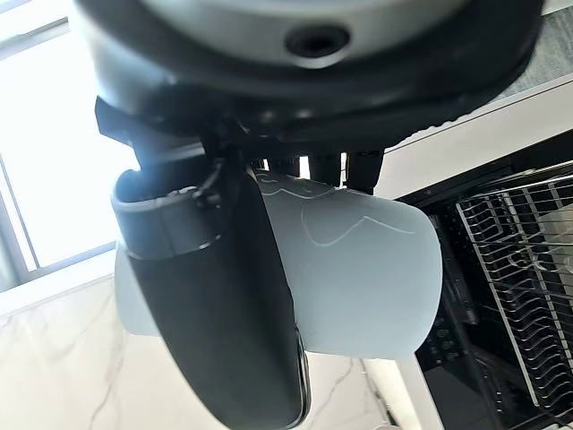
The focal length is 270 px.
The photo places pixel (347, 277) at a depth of 93 millimetres.
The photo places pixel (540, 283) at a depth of 524 millimetres.
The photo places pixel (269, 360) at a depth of 67 millimetres.
